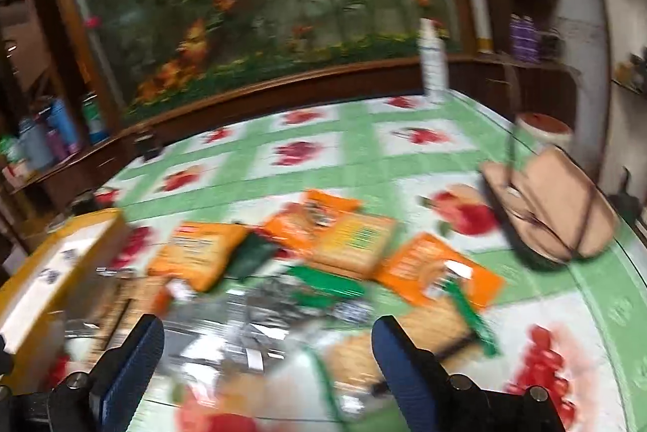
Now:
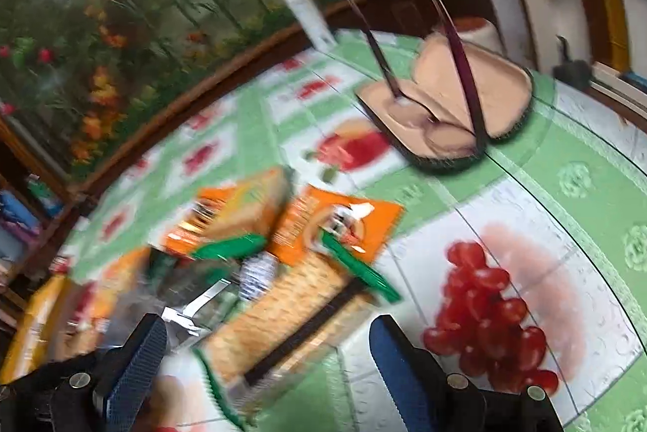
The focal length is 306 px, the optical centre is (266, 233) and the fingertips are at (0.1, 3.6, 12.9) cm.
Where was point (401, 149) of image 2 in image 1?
[510, 233]
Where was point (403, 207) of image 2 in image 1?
[505, 283]
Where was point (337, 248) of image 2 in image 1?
[458, 298]
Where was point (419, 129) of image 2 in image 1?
[524, 222]
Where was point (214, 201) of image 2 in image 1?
[328, 207]
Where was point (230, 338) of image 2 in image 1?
[357, 349]
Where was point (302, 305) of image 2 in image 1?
[431, 338]
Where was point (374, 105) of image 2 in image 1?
[494, 185]
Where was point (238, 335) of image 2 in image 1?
[367, 348]
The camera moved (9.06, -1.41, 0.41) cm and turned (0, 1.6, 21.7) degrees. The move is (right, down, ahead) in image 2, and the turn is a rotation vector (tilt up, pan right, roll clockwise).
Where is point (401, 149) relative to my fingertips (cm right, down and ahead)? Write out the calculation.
In image 1: (510, 233)
Lens distortion: too large to triangulate
Depth ≈ 18.3 cm
Right of the camera ≈ 9.0 cm
Down from the camera ≈ -5.6 cm
Offset = (right, down, depth) - fingertips = (9.0, -5.6, 18.3) - (0.1, 3.6, 12.9) = (8.9, -9.2, 5.4) cm
Is that point where the fingertips would close? no
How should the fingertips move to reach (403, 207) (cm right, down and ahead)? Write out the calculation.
In image 1: (505, 283)
Lens distortion: too large to triangulate
Depth ≈ 17.7 cm
Right of the camera ≈ 8.6 cm
Down from the camera ≈ -1.6 cm
Offset = (right, down, depth) - fingertips = (8.6, -1.6, 17.7) - (0.1, 3.6, 12.9) = (8.5, -5.2, 4.8) cm
Is that point where the fingertips would close? no
